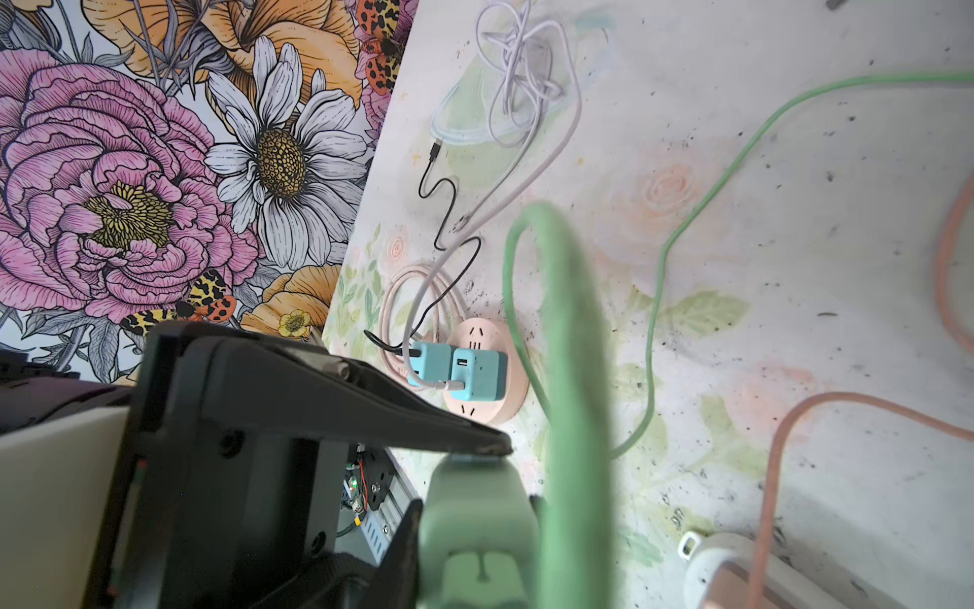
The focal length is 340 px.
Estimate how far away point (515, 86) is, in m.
0.391
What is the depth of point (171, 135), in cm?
50.2
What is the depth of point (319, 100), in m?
0.595
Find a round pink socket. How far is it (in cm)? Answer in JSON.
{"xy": [485, 338], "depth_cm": 33.4}
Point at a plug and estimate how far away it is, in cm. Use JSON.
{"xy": [475, 490], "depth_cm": 8.2}
